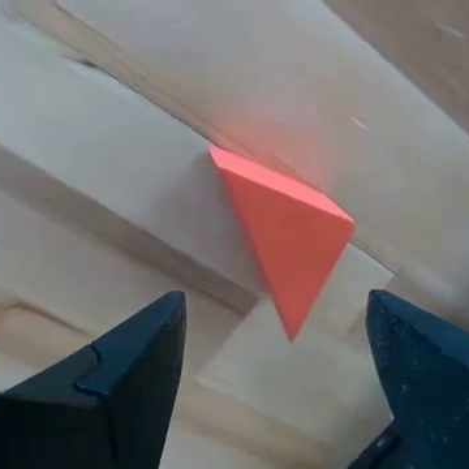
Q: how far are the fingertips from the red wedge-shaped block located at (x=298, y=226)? Approximately 23 mm.
